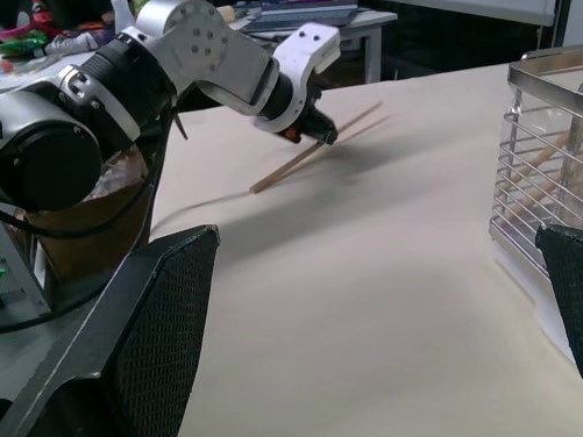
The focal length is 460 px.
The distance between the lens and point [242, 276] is 36cm.
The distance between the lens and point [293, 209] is 43cm.
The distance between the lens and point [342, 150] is 53cm.
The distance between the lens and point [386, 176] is 47cm.
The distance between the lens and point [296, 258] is 37cm.
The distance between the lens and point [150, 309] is 7cm.
